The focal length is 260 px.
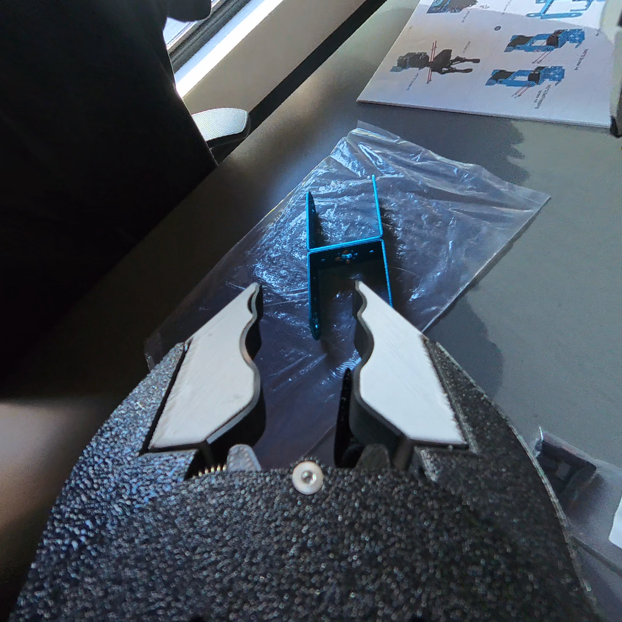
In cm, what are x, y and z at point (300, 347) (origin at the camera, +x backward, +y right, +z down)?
(-19.9, -0.8, 2.8)

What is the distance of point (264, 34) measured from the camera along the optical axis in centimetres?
130.5

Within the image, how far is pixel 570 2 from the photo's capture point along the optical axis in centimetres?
22.5

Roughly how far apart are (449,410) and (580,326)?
0.149 metres

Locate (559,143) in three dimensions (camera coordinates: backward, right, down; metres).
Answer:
(-0.192, 0.183, -0.123)

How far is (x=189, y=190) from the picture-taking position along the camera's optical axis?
1.033ft

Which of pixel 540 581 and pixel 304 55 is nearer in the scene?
pixel 540 581

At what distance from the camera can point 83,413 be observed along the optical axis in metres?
0.241

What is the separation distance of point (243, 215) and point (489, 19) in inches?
11.80

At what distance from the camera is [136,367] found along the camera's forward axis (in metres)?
0.240

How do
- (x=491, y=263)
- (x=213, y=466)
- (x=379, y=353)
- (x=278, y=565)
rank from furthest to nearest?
(x=491, y=263)
(x=379, y=353)
(x=213, y=466)
(x=278, y=565)

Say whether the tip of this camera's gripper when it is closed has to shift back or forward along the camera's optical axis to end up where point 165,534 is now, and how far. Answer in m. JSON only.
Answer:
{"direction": "back", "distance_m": 0.108}

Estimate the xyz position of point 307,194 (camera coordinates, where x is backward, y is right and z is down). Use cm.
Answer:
(-22.0, -0.3, -9.8)

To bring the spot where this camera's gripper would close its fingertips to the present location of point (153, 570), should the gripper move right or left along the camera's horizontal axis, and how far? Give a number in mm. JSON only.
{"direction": "left", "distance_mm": 24}

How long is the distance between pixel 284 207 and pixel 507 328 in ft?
0.673

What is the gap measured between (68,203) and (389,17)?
0.398 metres

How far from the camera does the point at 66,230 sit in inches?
10.02

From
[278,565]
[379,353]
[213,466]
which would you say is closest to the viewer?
[278,565]

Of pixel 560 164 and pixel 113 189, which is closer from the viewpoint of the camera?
pixel 560 164

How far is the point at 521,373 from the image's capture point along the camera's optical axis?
0.154 m

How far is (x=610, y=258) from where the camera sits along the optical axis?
0.523 feet

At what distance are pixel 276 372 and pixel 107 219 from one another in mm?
247

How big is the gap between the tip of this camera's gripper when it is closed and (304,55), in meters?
1.958

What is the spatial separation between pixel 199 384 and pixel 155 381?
13 millimetres

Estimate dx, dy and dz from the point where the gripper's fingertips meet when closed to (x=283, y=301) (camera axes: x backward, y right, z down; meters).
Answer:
(-0.065, -0.022, 0.007)

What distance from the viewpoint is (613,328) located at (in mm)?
148

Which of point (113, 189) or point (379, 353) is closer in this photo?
point (379, 353)
